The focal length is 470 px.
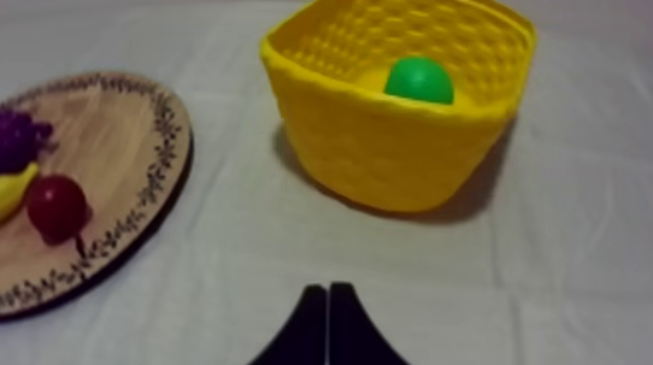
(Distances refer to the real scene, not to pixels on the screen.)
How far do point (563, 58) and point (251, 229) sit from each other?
439 millimetres

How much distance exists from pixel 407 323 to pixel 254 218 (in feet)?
0.431

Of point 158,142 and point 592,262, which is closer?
point 592,262

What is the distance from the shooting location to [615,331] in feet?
0.869

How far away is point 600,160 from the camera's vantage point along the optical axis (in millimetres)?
386

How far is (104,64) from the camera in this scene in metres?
0.492

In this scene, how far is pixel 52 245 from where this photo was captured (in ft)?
0.997

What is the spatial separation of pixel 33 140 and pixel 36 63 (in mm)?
226

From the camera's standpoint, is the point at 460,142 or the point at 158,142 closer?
the point at 460,142

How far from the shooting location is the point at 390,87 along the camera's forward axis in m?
0.373

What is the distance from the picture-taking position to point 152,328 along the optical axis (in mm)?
268

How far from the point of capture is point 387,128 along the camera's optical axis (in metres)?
0.273

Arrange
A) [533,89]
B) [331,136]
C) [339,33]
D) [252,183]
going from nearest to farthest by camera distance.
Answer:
[331,136] → [252,183] → [339,33] → [533,89]

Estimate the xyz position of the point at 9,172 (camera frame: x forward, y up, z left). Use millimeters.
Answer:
(334, 10, 272)

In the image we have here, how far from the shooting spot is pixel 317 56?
1.274 ft

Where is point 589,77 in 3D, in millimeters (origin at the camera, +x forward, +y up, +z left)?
(489, 128, -314)

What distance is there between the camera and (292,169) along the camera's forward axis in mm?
372

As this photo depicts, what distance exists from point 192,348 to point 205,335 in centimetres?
1.2

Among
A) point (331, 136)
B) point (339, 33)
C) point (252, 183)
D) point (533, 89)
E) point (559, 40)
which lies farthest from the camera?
point (559, 40)

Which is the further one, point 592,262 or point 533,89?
point 533,89

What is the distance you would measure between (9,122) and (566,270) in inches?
18.36

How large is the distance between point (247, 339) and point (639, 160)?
0.393 m

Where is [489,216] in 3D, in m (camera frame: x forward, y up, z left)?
(0.339, -0.025, -0.123)
